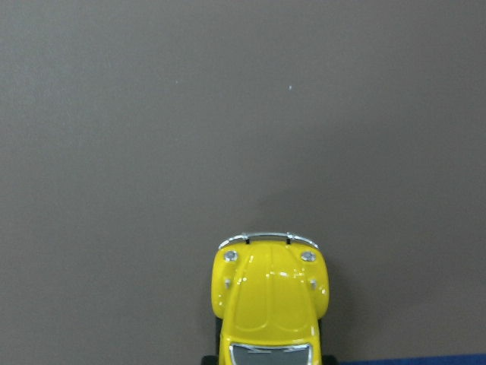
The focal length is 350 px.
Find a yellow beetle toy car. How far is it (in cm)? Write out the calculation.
Location: (269, 281)
Opposite edges: (211, 298), (328, 298)
Size in the image = 328 - 211 = 117 px
Actual size ≈ 4.5 cm
Depth = focal length × actual size / size in the image = 350 × 4.5 / 117 = 13.5 cm
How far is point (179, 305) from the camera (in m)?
0.170
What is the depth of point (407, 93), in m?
0.182
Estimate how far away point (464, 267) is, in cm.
17.0
